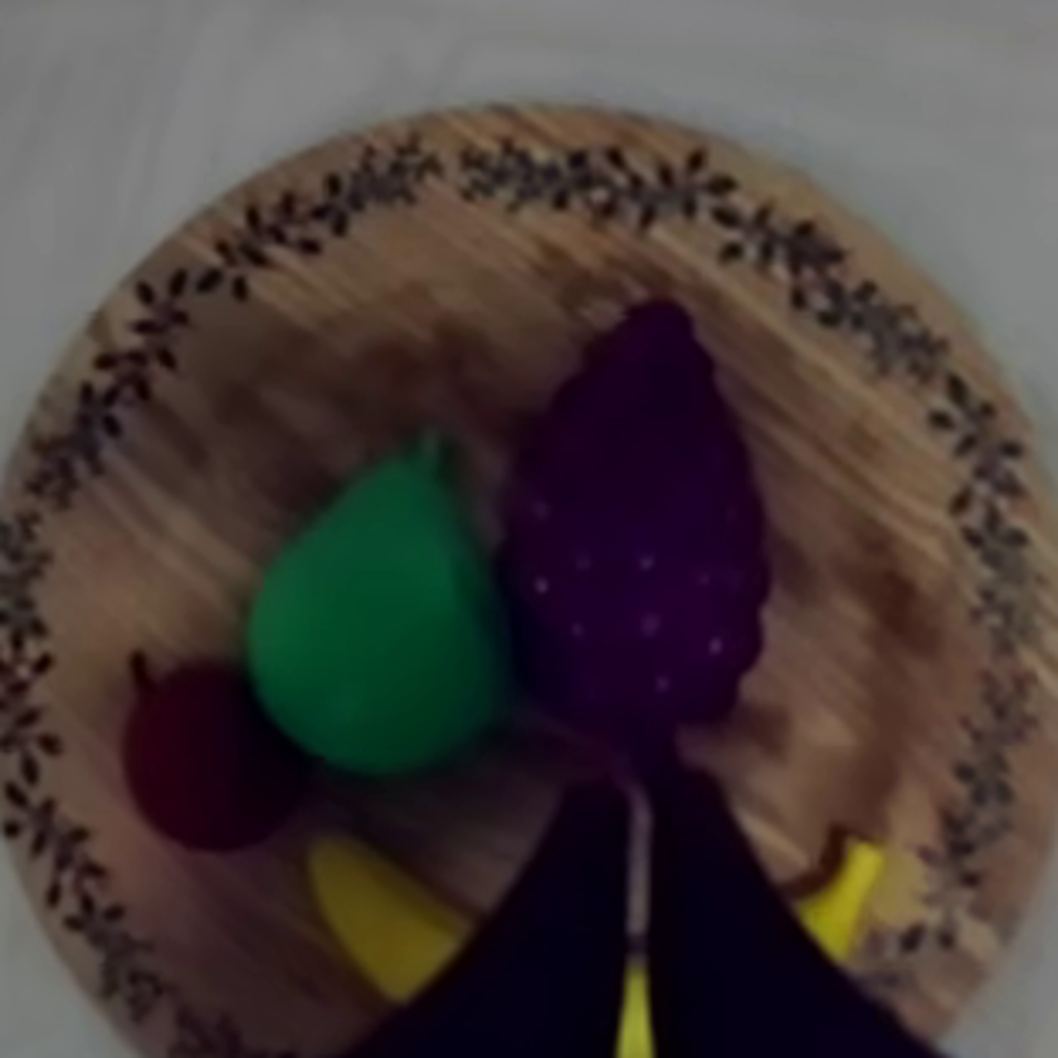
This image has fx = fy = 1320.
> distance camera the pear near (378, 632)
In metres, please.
0.29
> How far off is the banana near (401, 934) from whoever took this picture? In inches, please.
13
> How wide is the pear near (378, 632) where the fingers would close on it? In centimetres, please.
6
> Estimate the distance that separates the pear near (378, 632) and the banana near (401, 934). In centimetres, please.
9
